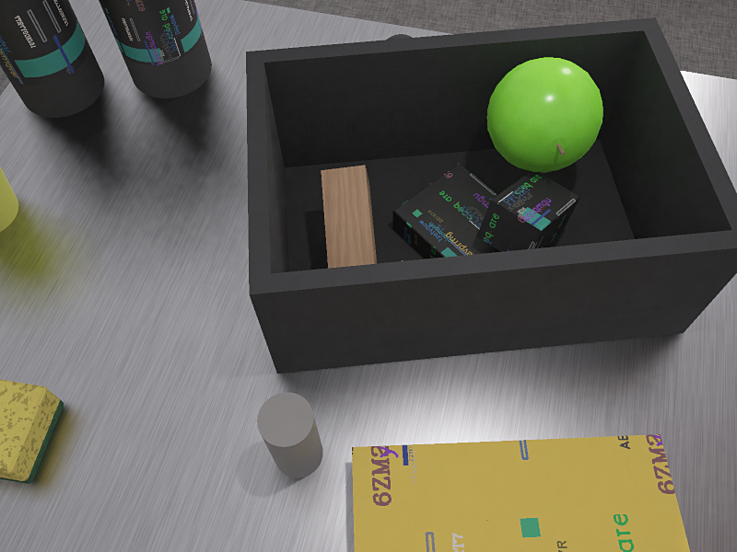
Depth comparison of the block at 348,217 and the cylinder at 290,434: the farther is the block.
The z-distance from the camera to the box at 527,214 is 46.5 centimetres.
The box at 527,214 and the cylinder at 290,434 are 21.5 centimetres apart.
